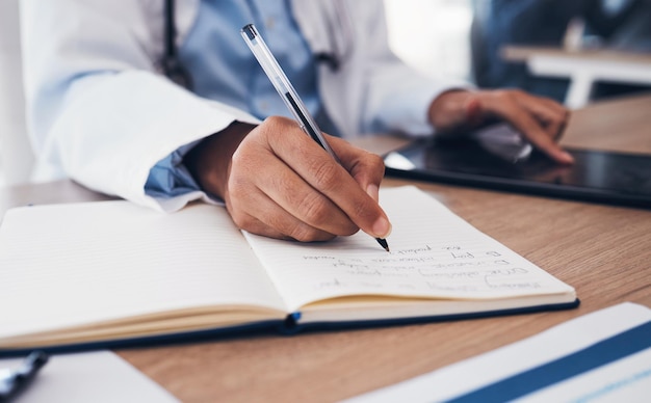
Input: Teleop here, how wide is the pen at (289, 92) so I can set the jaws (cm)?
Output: 0.8 centimeters, roughly.
